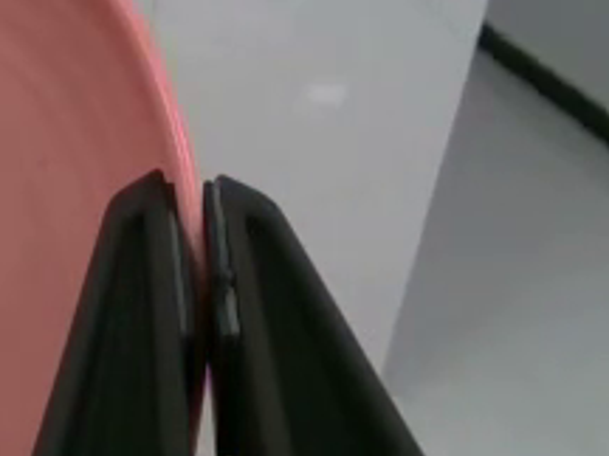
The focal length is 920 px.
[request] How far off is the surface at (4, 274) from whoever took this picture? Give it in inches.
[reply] 5.6 in
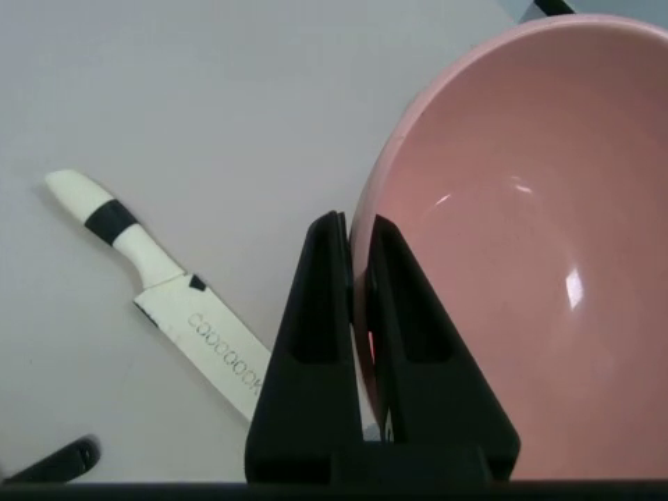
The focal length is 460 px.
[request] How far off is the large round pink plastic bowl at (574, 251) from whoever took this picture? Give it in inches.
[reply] 6.4 in
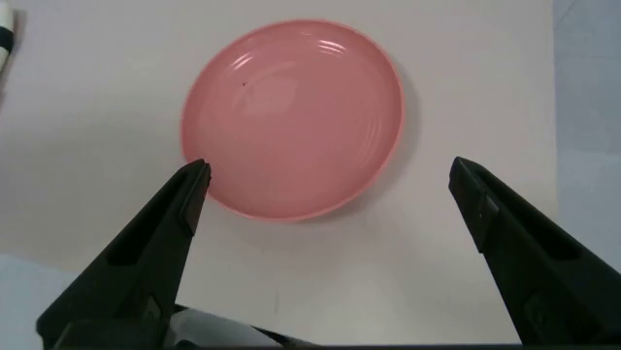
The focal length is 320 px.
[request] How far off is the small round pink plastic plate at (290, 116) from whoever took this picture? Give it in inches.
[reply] 9.8 in
